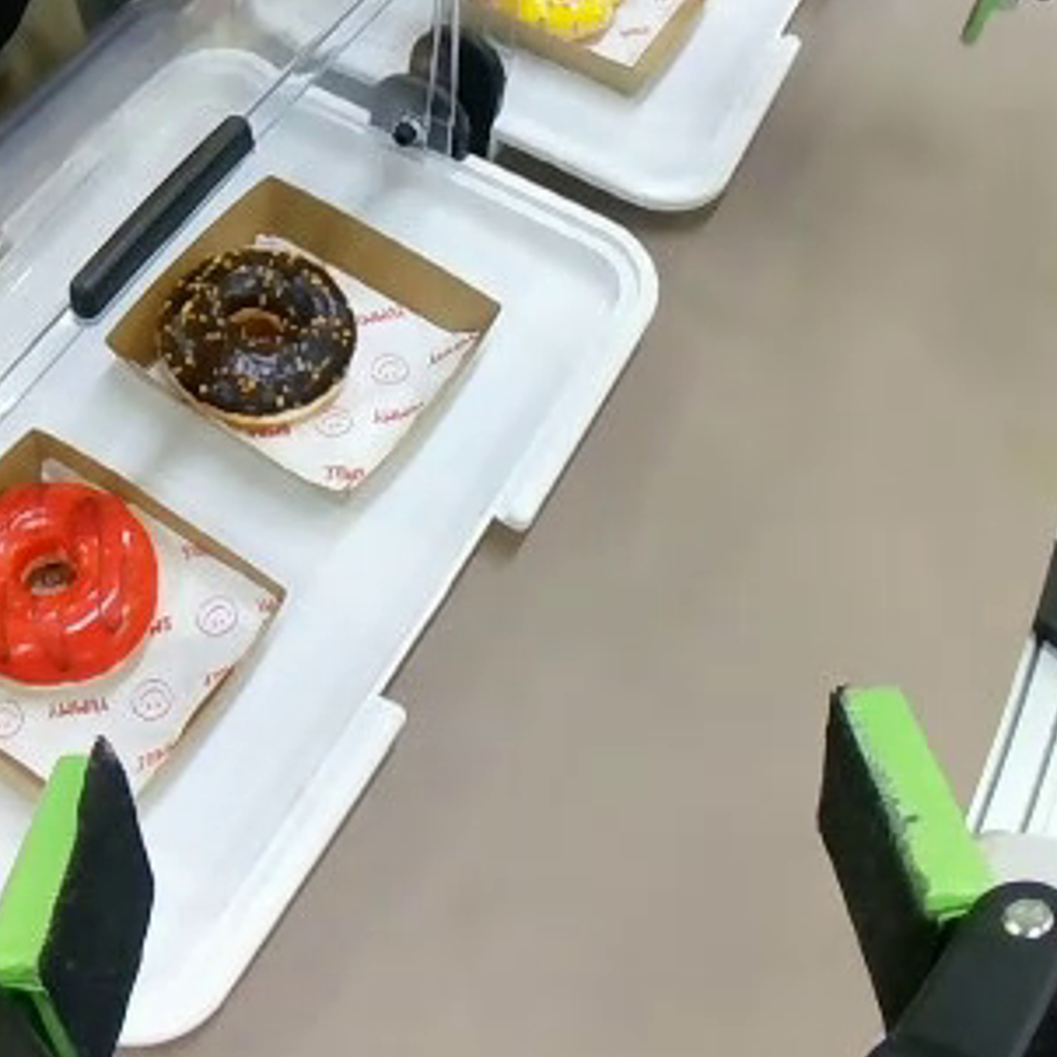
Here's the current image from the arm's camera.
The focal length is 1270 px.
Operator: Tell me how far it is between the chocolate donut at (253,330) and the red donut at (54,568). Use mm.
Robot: Approximately 149 millimetres.
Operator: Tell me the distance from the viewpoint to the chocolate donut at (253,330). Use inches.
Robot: Approximately 23.4 inches.
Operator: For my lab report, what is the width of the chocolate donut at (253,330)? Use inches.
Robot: Approximately 3.6 inches.
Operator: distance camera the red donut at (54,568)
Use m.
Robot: Approximately 0.520 metres.
